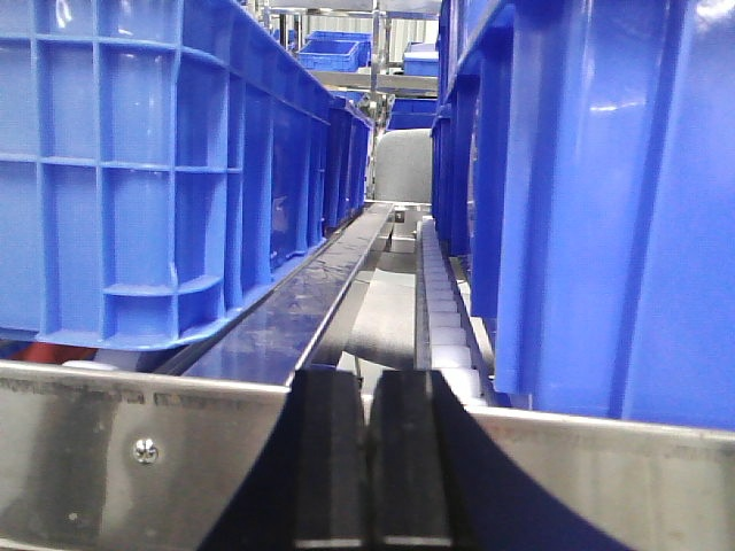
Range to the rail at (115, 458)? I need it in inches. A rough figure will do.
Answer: 8 inches
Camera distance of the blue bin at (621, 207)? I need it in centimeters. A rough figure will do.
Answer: 20 centimeters
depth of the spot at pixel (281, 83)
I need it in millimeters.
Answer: 391 millimeters
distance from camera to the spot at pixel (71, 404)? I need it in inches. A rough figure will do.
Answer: 8 inches
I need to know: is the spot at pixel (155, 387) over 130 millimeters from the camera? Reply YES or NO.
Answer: YES
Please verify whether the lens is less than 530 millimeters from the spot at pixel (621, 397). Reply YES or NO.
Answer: YES
